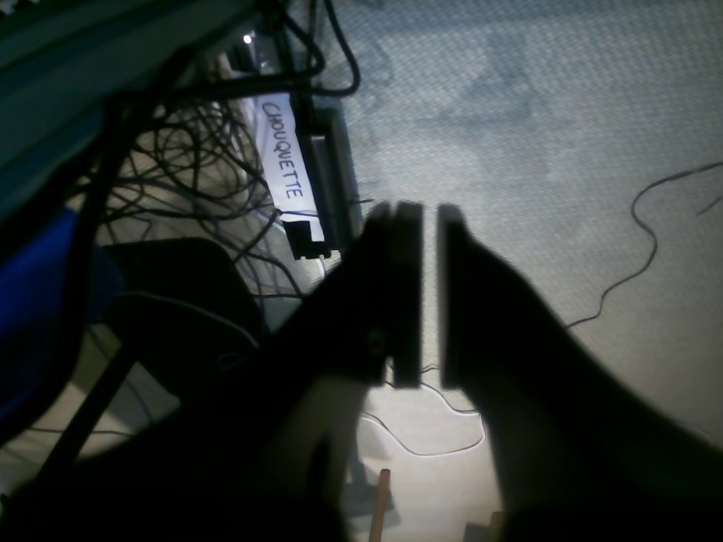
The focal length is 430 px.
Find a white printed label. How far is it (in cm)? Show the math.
Pixel: (283, 168)
Opposite edges: (265, 174), (304, 164)
Size in the image = √((304 - 265)² + (174 - 164)²) = 40 px
Real size ≈ 5.8 cm
Distance from the camera = focal length × real size / size in the image = 430 × 5.8 / 40 = 62.4 cm
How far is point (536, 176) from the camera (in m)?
0.644
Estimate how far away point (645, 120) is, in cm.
59.5
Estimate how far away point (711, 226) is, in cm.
70.6
